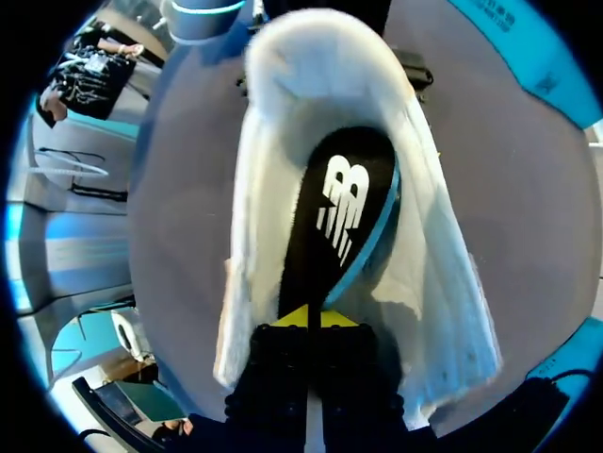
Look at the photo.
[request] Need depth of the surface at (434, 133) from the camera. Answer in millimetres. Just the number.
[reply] 133
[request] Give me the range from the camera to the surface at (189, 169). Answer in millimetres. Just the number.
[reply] 188
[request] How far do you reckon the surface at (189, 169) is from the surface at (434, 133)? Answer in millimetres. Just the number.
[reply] 254
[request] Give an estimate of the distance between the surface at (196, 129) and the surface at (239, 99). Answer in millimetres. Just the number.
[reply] 66
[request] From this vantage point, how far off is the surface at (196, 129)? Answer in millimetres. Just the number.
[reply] 187
